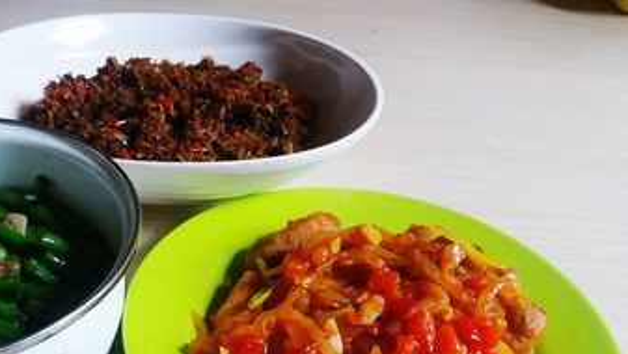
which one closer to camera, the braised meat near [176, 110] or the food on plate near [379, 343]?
The food on plate.
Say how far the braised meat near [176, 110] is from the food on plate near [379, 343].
7.7in.
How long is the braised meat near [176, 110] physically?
5.9in.
